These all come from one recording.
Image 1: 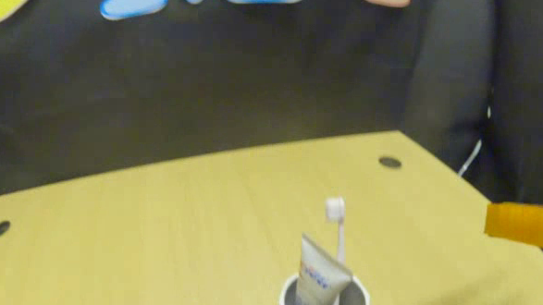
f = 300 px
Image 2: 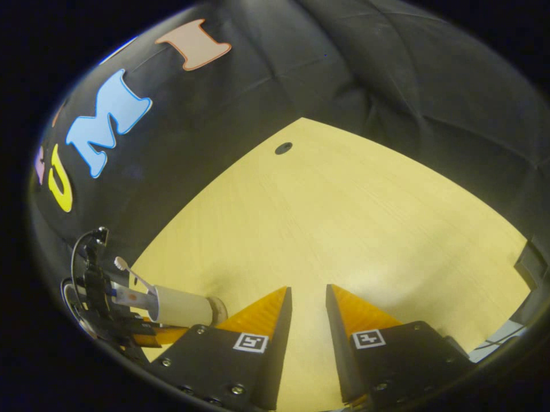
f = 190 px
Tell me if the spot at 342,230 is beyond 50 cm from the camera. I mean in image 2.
no

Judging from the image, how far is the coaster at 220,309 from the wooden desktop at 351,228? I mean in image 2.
25.7 cm

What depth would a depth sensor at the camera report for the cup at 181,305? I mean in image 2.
21.2 cm

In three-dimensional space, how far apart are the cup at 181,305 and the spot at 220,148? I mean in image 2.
50.7 cm

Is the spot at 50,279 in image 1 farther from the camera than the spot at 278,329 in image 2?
yes

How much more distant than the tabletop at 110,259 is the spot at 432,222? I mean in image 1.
9.2 cm

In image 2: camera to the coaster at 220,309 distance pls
26.1 cm

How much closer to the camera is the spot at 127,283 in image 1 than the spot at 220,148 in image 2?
22.3 cm

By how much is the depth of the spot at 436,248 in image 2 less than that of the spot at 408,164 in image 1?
49.9 cm

